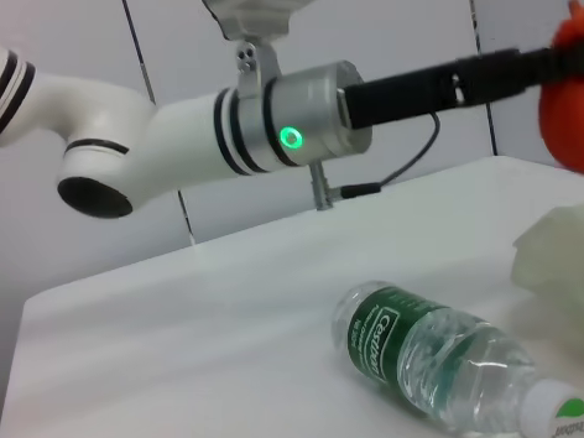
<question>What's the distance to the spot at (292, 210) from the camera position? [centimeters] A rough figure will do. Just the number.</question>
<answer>92</answer>
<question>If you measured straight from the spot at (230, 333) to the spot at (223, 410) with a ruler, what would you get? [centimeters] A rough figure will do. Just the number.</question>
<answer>12</answer>
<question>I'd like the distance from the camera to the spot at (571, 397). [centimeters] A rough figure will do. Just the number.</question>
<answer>35</answer>
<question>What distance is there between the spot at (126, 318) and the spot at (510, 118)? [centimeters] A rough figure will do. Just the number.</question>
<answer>52</answer>
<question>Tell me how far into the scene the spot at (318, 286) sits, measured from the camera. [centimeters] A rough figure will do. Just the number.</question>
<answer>68</answer>
